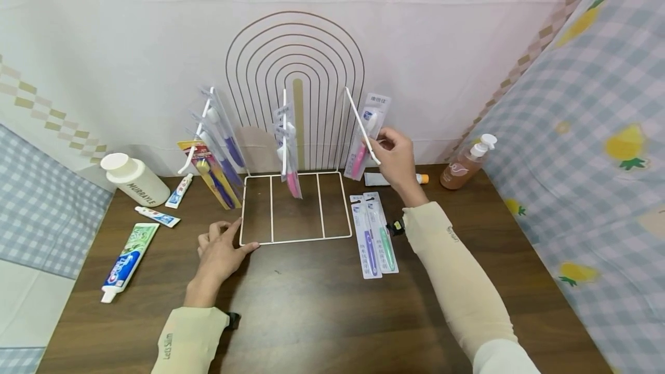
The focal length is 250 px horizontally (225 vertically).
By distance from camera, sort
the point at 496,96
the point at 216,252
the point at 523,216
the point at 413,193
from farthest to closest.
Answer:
the point at 523,216 → the point at 496,96 → the point at 216,252 → the point at 413,193

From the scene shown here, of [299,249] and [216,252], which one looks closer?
[216,252]

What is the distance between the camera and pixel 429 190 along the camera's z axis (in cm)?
70.8

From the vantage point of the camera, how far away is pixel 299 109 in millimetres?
497

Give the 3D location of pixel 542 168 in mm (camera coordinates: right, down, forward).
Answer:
(495, -49, 578)

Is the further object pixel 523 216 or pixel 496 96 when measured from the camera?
pixel 523 216

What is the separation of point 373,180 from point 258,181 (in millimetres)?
313

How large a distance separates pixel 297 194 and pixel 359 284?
0.250 metres

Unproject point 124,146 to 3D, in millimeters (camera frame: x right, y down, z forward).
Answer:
(-470, -102, 566)

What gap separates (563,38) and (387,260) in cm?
56.5

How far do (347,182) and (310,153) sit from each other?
13.3 centimetres

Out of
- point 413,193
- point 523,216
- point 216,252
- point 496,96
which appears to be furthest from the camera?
point 523,216

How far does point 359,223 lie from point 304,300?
0.223 m

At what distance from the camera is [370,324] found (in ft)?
1.557

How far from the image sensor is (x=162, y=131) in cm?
51.7

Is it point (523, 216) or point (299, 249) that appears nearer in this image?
point (299, 249)

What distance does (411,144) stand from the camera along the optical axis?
444 mm

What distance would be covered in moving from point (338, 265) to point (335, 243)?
0.183 ft

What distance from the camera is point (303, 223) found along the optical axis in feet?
1.958

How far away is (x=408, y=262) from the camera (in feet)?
1.835

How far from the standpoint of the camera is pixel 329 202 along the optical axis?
63.8 cm

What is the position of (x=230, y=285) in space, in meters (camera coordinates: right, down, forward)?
(-0.205, 0.223, 0.509)

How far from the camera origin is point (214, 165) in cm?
39.3
